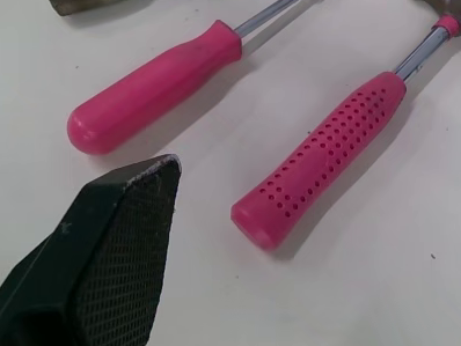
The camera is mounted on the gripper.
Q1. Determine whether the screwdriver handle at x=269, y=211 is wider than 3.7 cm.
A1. No.

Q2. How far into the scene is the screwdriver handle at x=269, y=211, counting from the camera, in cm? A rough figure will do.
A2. About 17 cm.

